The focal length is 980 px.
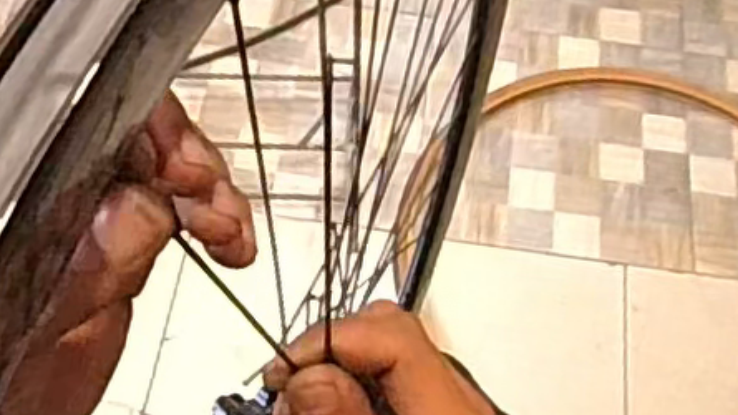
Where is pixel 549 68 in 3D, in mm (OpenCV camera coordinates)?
(284, -218, 1523)

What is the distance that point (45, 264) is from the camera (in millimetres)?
178

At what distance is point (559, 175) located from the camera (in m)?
1.419

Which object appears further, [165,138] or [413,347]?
[413,347]

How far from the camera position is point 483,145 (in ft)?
4.693

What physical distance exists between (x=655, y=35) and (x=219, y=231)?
143.7 centimetres

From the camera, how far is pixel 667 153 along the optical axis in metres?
1.446

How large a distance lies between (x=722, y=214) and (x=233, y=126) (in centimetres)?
71.9

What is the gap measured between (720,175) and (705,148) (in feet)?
0.161

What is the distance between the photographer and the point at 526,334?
4.278 feet

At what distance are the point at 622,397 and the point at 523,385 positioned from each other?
0.127 meters

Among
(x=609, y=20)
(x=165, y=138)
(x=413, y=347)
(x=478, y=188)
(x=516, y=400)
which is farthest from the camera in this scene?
(x=609, y=20)

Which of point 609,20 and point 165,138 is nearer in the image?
point 165,138

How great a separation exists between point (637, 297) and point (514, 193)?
0.733 feet

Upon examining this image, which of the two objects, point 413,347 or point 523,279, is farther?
point 523,279

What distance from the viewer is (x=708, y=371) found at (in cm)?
125.6

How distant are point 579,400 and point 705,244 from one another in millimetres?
306

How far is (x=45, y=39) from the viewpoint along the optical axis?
0.589ft

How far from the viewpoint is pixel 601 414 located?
124.5 cm

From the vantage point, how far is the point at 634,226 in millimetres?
1380

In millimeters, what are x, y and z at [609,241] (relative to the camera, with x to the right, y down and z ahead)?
(337, 48, 1362)

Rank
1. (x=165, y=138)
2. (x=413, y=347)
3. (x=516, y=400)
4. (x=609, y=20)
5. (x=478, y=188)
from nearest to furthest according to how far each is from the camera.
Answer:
1. (x=165, y=138)
2. (x=413, y=347)
3. (x=516, y=400)
4. (x=478, y=188)
5. (x=609, y=20)

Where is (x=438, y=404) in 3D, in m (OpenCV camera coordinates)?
(0.022, 0.063, 0.313)
